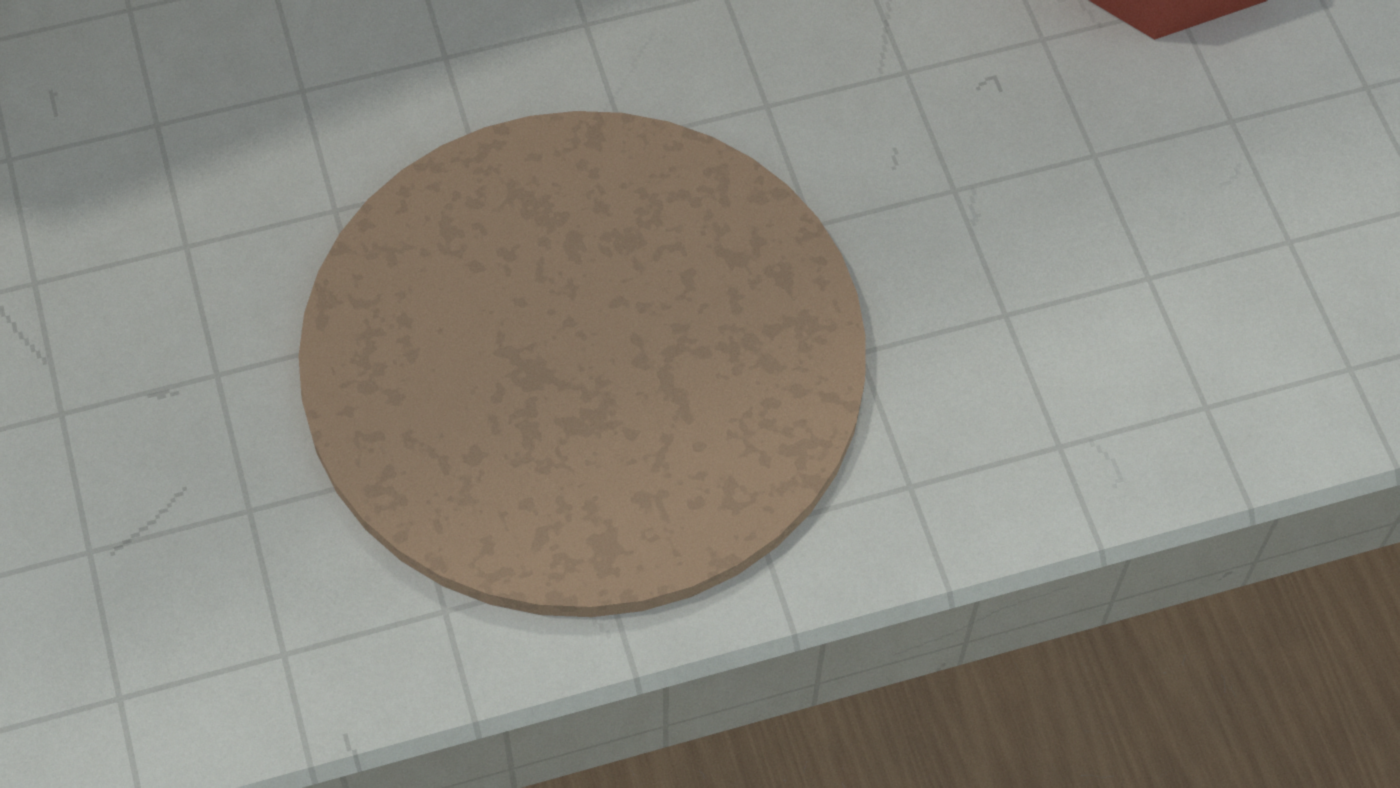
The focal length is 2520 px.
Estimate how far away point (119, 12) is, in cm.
43.4
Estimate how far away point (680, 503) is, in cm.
38.7
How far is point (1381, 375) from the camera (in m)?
0.404
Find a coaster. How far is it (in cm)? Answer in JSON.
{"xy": [582, 363], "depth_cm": 39.8}
